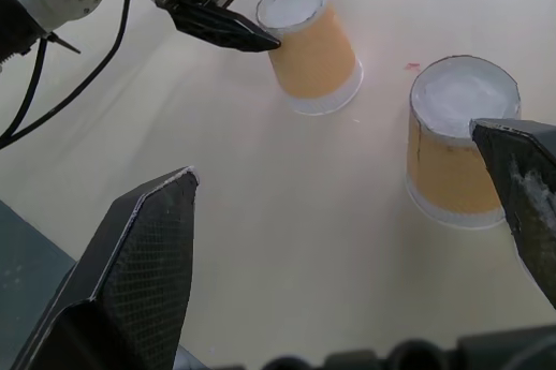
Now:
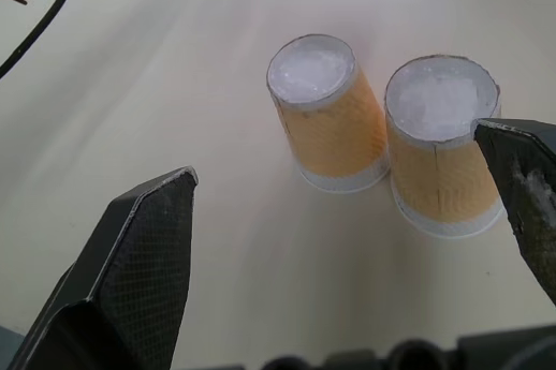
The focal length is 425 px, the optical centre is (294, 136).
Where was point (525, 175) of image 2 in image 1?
on the gripper
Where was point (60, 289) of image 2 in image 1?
on the gripper
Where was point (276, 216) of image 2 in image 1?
[376, 256]
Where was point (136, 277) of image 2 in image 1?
on the gripper
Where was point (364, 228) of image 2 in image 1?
[470, 297]
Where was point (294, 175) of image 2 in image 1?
[402, 217]
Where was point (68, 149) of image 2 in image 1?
[175, 130]
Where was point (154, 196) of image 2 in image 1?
on the gripper
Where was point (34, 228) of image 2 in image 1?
hidden
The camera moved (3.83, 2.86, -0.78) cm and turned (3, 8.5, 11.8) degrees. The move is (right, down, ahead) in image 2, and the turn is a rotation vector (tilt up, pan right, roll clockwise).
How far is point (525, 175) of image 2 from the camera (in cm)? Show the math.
Match in image 1: it moves with the camera, so can't triangulate
Depth ≈ 7.8 cm
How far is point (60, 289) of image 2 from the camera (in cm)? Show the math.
Match in image 1: it moves with the camera, so can't triangulate
Depth ≈ 6.0 cm
